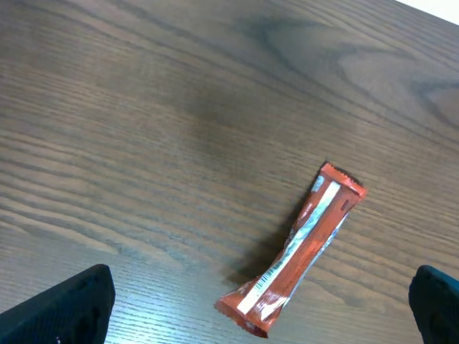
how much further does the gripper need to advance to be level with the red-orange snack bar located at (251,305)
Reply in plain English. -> 11.1 centimetres in the pointing direction.
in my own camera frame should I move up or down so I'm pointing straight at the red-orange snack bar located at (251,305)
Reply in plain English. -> Down, in its own frame.
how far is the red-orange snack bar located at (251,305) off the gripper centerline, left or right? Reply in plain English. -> From here, 0.7 centimetres to the left.
